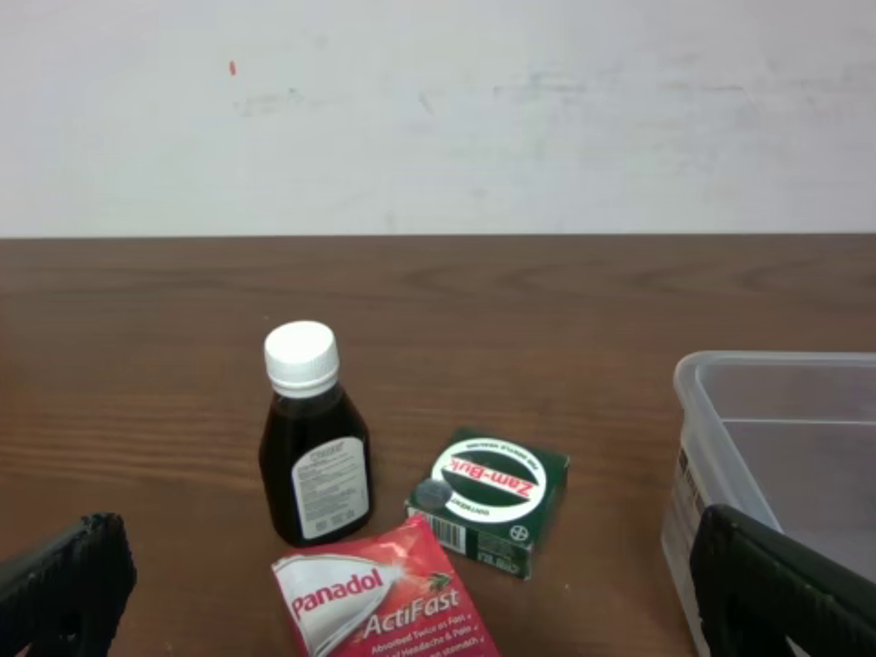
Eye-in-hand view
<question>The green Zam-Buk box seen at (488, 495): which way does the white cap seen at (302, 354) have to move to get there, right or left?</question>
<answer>right</answer>
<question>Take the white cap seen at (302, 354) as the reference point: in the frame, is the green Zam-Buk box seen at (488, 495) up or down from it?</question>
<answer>down</answer>
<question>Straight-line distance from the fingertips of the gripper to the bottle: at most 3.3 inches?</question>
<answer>no</answer>
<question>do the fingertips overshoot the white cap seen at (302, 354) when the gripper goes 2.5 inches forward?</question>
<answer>no</answer>
